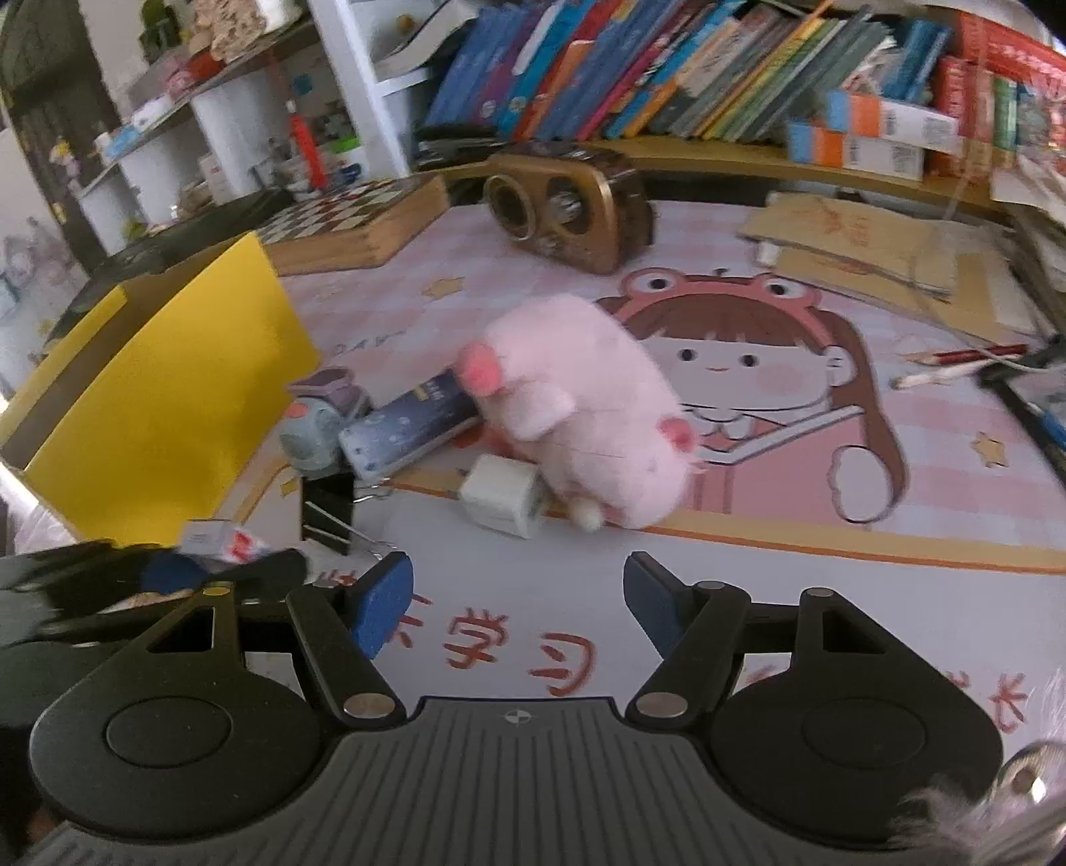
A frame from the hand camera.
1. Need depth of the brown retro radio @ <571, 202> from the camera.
32 cm
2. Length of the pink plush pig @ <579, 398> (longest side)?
10 cm
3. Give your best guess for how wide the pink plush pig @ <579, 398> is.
6 cm
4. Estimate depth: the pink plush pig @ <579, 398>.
19 cm
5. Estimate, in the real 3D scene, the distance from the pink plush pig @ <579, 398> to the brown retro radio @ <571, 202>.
20 cm
